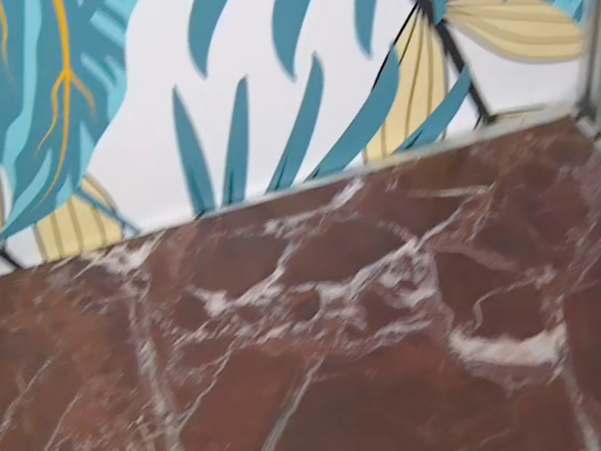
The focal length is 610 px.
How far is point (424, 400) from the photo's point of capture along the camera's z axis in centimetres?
34.8

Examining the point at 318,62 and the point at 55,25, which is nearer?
the point at 55,25

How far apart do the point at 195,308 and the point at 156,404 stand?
76mm

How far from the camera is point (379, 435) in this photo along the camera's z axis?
0.338m

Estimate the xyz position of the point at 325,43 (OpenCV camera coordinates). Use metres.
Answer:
(0.018, -0.130, 0.483)

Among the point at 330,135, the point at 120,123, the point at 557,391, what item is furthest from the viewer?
the point at 330,135

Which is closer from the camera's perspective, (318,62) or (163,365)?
(163,365)

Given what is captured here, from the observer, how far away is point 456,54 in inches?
19.95

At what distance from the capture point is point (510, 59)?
0.516m

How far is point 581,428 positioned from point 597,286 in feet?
0.311

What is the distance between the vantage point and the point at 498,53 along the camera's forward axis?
512 mm

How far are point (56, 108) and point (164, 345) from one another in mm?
194

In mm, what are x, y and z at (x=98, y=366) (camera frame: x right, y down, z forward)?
(-141, 92, 418)

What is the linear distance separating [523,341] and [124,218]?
0.340m

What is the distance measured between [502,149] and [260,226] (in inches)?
7.81

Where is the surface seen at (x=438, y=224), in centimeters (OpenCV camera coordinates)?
(9.9, 0.0, 44.8)

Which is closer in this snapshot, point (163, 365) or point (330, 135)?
point (163, 365)

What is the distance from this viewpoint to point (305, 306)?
41.7cm

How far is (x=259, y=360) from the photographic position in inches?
15.47

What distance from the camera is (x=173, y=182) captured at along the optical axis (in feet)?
1.713

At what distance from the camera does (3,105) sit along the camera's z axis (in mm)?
465

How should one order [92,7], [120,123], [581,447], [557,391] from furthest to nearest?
1. [120,123]
2. [92,7]
3. [557,391]
4. [581,447]

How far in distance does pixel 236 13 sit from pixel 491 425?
31.6 cm
